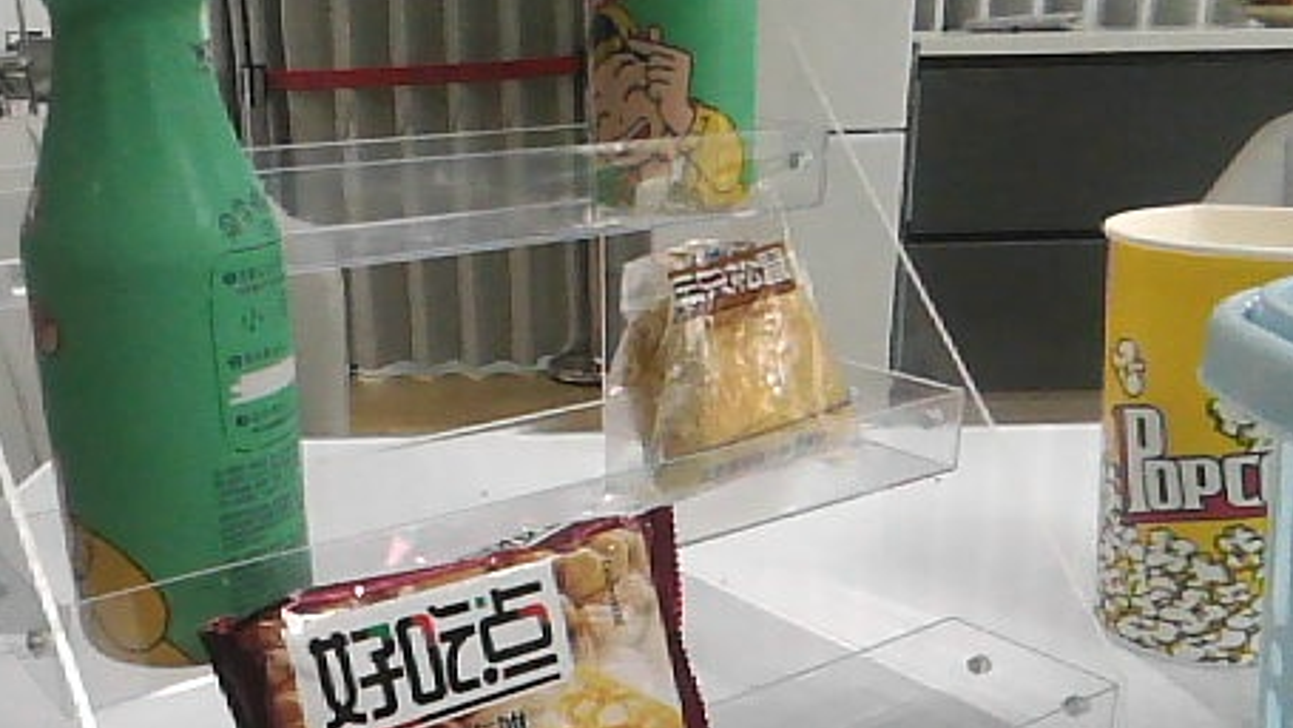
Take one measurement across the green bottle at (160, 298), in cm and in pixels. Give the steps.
Real span ≈ 6.4 cm
Opposite edges: (32, 317), (288, 281)
Apparent span = sqrt((288 - 32)^2 + (317 - 281)^2) = 259 px
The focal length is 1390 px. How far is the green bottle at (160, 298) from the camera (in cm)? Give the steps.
Distance = focal length * real span / apparent span = 1390 * 6.4 / 259 = 34.3 cm
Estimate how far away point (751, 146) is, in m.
0.540
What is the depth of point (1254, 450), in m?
0.548
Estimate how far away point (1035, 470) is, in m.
0.839
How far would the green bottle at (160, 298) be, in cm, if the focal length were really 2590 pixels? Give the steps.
Distance = focal length * real span / apparent span = 2590 * 6.4 / 259 = 64.0 cm
